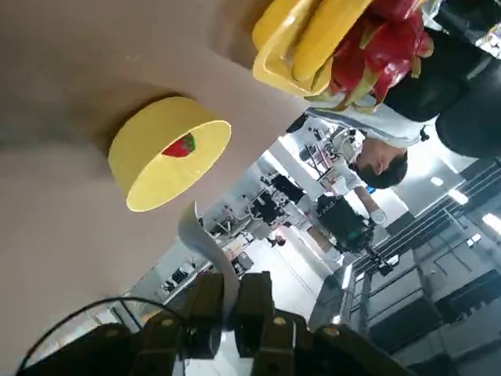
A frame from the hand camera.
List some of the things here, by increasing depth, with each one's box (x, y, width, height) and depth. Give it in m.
1. yellow banana: [293, 0, 79, 81], 0.292 m
2. yellow bowl: [109, 97, 122, 115], 0.302 m
3. red dragon fruit: [330, 11, 103, 101], 0.332 m
4. yellow tray: [253, 0, 119, 97], 0.335 m

